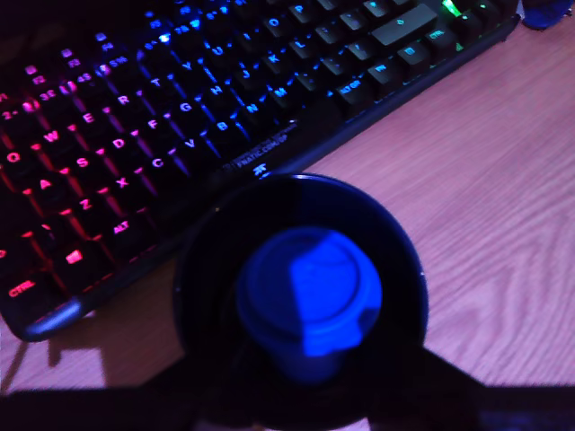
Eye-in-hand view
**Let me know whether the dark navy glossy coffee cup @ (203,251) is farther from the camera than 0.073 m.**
Yes.

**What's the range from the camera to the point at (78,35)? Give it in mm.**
212

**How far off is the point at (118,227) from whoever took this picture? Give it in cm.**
19.0

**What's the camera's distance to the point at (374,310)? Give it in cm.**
9.7

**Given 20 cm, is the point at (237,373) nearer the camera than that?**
Yes.

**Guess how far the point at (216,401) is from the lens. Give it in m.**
0.078

